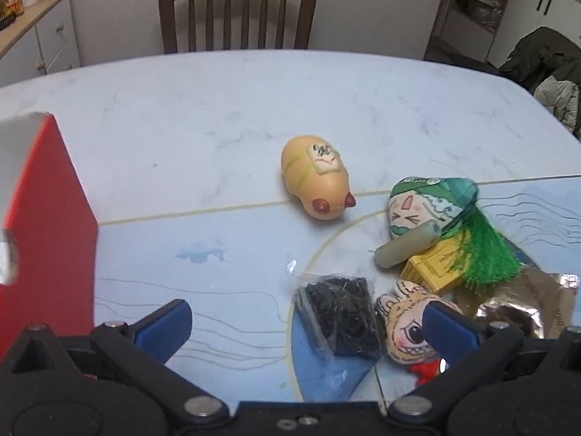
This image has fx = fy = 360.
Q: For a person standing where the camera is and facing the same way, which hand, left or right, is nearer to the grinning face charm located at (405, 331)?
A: Right.
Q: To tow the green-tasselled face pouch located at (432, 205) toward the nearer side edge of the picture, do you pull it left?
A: No.
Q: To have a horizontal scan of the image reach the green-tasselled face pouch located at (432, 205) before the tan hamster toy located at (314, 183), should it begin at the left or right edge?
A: Right.
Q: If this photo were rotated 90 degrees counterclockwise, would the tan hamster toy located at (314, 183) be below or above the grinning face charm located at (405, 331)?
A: Below.
